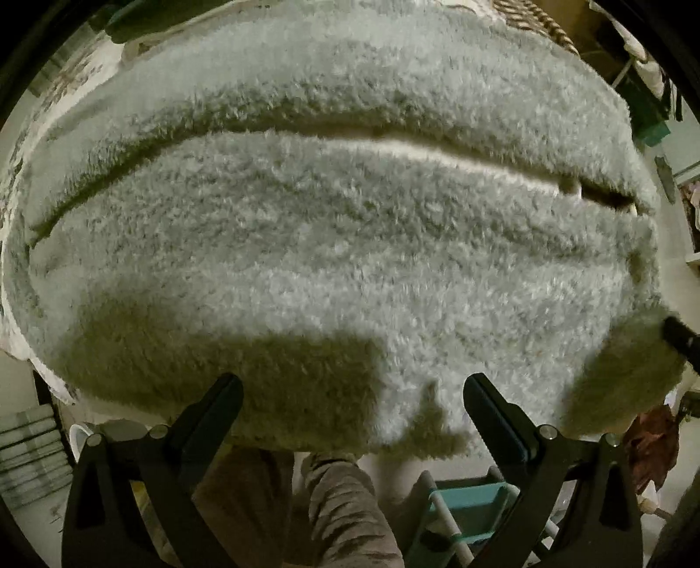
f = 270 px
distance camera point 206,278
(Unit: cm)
Roughly 17.6 centimetres.
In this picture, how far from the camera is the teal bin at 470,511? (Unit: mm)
Roughly 555 millimetres from the viewpoint.
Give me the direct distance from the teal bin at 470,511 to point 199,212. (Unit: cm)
I'd say 94.5 centimetres.
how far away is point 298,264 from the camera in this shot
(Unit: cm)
Estimated at 17.7 centimetres.
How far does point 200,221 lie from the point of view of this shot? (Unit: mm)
172 millimetres, roughly.
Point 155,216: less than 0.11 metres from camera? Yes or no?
no
